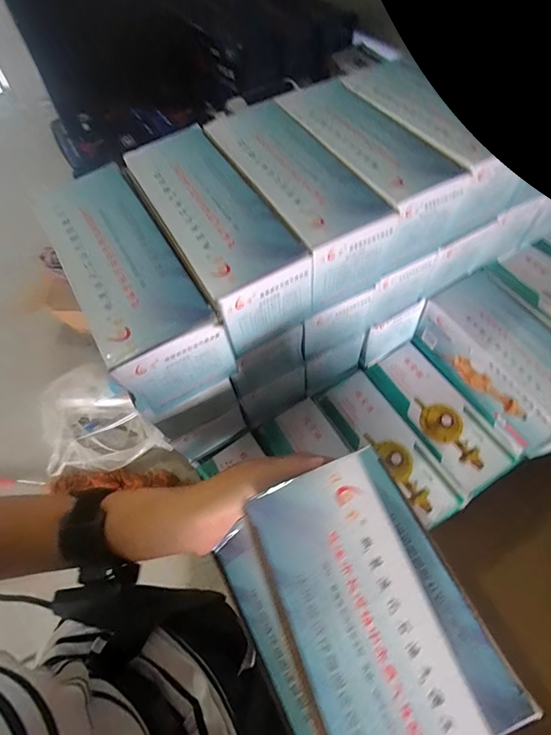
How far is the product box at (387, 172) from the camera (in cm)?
35.1
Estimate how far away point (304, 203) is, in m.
0.296
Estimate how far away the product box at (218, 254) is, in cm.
31.6
